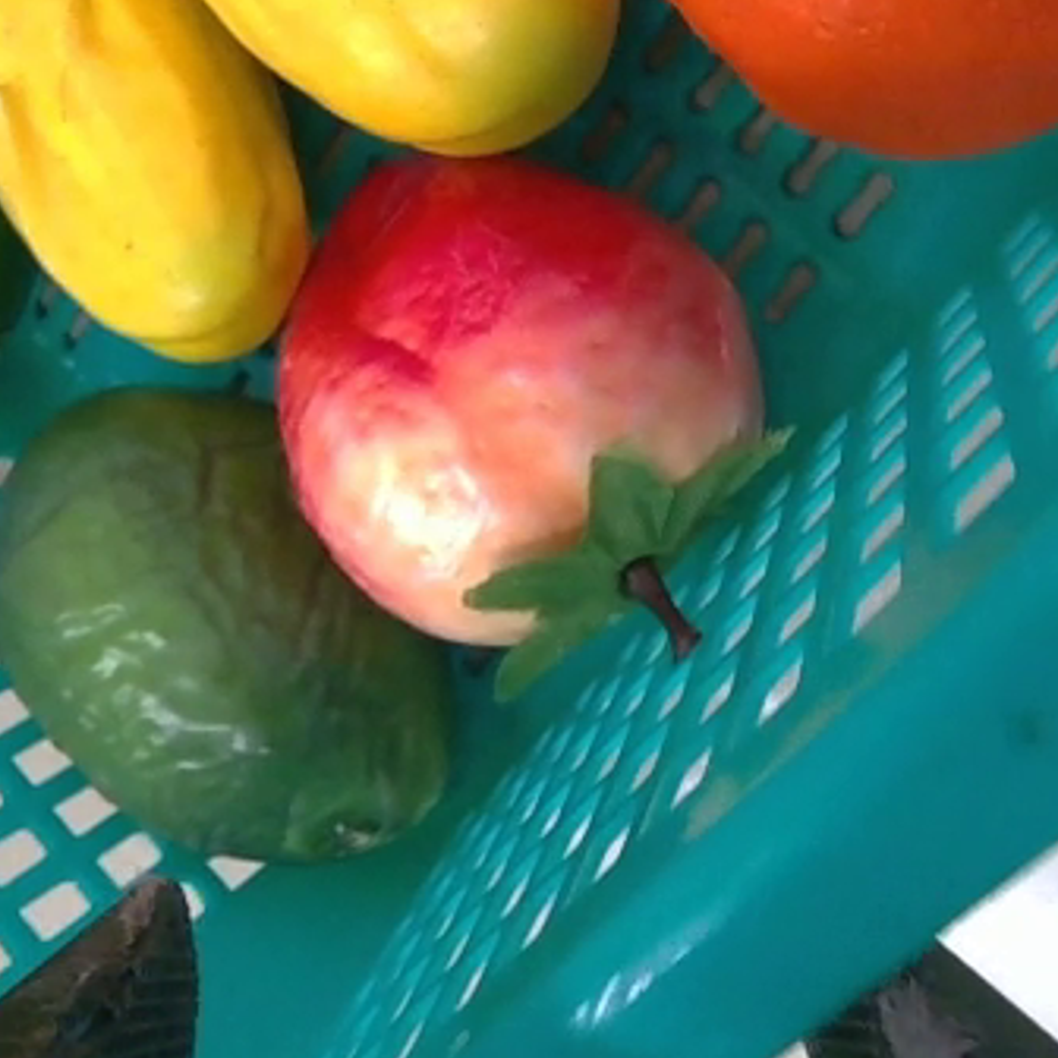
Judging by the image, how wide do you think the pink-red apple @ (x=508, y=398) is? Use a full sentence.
The width across the pink-red apple @ (x=508, y=398) works out to 54 mm.
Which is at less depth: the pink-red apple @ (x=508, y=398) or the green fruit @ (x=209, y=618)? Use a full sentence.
Weighing the pink-red apple @ (x=508, y=398) against the green fruit @ (x=209, y=618) for camera distance, the nearer is the pink-red apple.
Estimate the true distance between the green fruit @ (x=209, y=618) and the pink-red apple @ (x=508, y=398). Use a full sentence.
The pink-red apple @ (x=508, y=398) lies at a distance from the green fruit @ (x=209, y=618) of about 52 mm.
